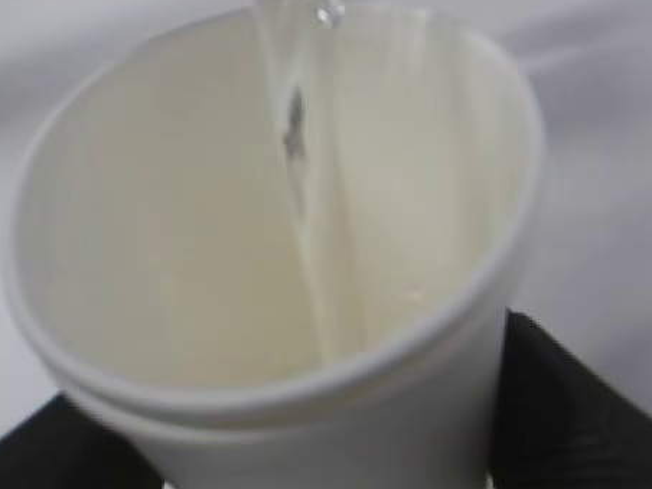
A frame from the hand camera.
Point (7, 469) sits 77 millimetres from the camera.
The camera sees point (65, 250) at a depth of 101 millimetres.
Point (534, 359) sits 99 millimetres from the camera.
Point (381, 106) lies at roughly 115 millimetres from the camera.
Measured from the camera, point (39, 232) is 97 millimetres away.
